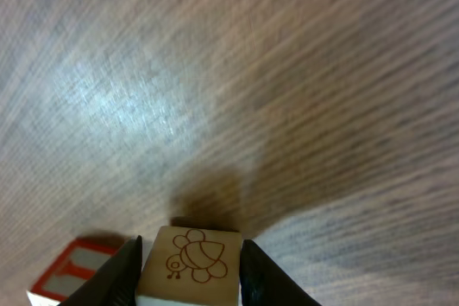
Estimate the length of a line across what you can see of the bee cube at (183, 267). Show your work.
Real size ≈ 2.9 cm
Edge pixels: (145, 265), (238, 271)
Size in the image = √((238 − 145)² + (271 − 265)²) = 93 px
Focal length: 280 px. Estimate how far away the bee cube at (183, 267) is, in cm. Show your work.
Distance = focal length × real size / size in the image = 280 × 2.9 / 93 = 8.7 cm
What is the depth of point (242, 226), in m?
0.100
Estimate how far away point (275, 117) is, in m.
0.079
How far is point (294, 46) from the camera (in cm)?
7.0
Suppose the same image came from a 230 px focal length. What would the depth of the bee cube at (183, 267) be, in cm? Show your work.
Distance = focal length × real size / size in the image = 230 × 2.9 / 93 = 7.2 cm
